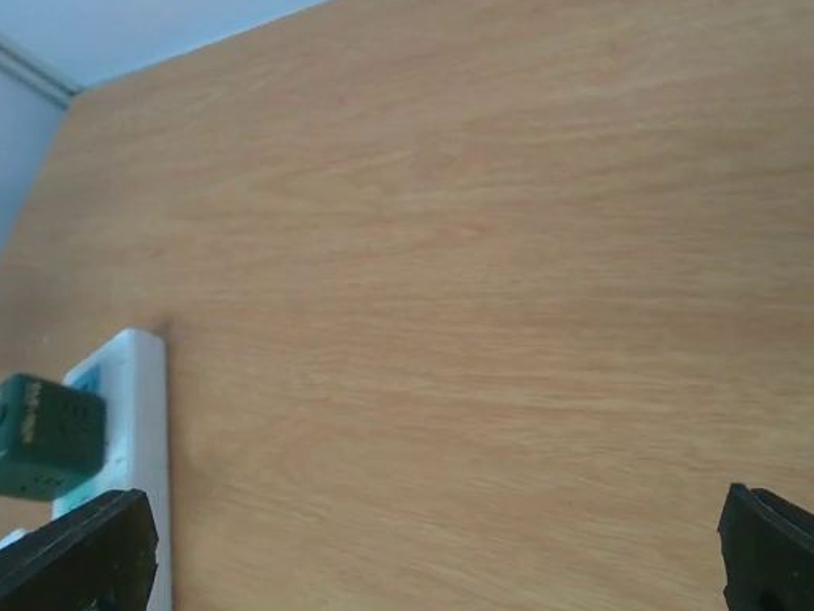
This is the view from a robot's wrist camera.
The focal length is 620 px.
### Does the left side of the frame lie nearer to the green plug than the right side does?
Yes

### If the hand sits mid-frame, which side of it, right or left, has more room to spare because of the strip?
Right

